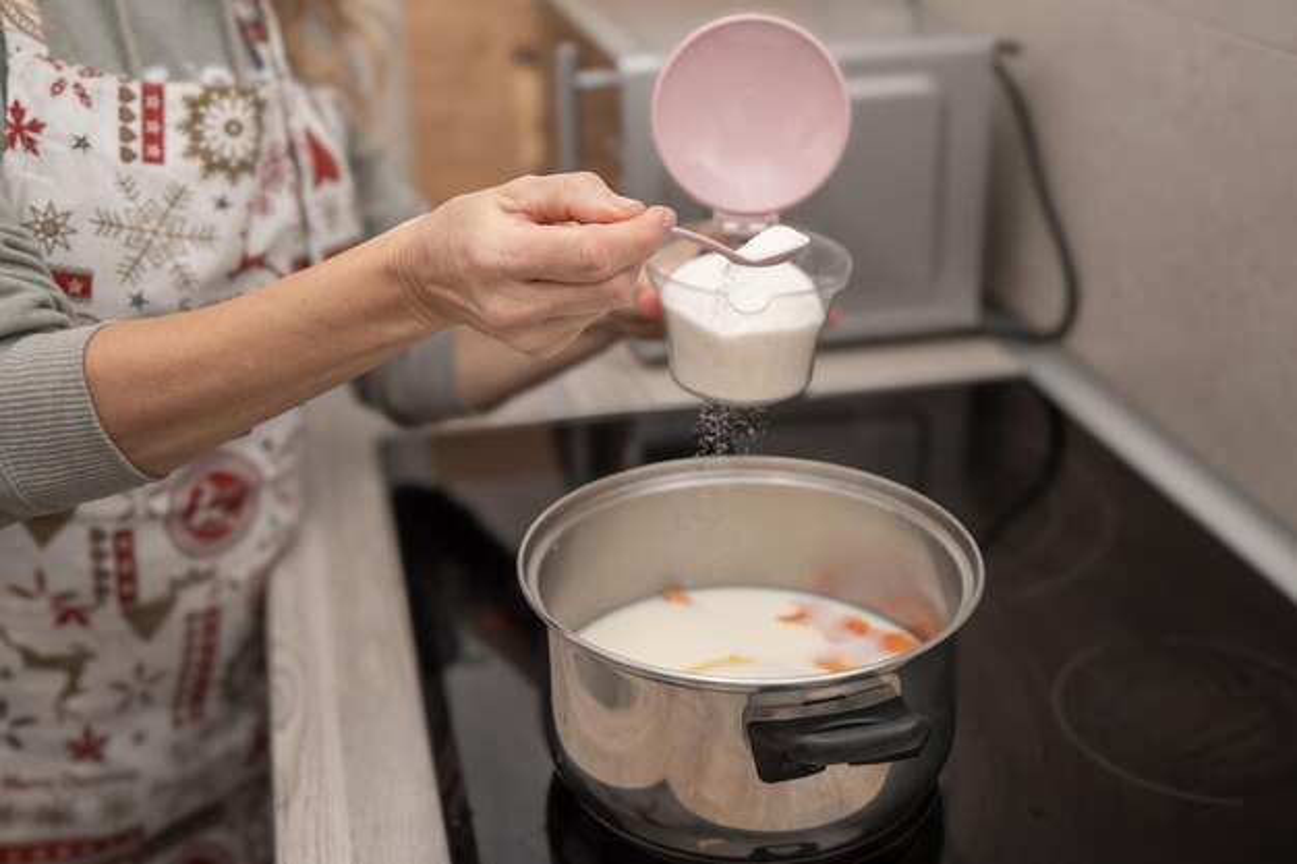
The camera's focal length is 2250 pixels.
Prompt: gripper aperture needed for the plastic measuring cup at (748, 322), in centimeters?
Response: 8.4

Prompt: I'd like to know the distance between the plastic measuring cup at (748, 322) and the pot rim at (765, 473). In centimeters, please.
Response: 9.4

